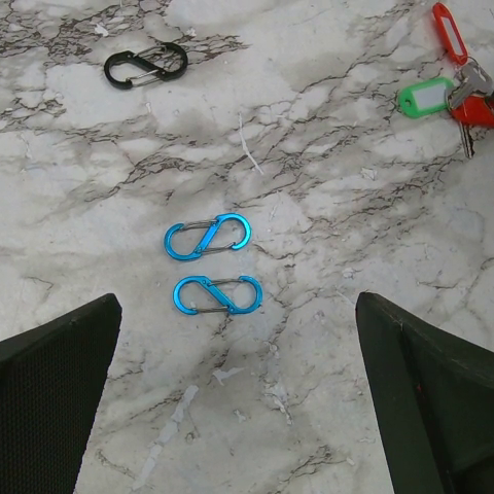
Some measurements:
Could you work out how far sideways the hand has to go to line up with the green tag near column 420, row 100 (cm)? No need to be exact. 12 to the right
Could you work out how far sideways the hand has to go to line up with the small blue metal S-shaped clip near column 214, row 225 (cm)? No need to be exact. 2 to the left
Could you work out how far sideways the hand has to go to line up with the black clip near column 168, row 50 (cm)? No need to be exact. 5 to the left
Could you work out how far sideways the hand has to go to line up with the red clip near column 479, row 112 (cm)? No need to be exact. 17 to the right
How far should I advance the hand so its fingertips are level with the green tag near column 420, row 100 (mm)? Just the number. 178
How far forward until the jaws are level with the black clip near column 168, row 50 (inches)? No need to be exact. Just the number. 7
